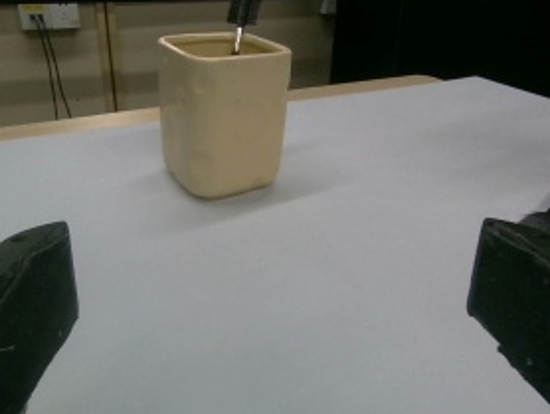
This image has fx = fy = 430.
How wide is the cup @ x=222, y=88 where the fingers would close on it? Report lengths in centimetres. Roughly 9.4 cm.
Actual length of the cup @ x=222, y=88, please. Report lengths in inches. Best guess, 5.3 in.
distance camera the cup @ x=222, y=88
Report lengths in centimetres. The cup @ x=222, y=88 sits about 28.4 cm away.
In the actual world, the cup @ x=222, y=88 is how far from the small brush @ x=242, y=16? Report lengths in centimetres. My estimate is 9.8 cm.
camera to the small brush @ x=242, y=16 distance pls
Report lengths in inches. Around 13.6 in.
